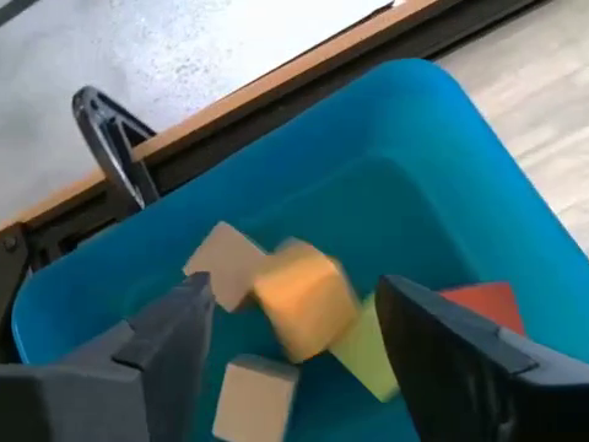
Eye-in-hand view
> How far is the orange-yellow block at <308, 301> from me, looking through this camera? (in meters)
0.156 meters
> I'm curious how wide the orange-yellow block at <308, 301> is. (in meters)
0.035 meters
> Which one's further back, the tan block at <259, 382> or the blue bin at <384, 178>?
the blue bin
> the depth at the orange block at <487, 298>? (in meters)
0.145 meters
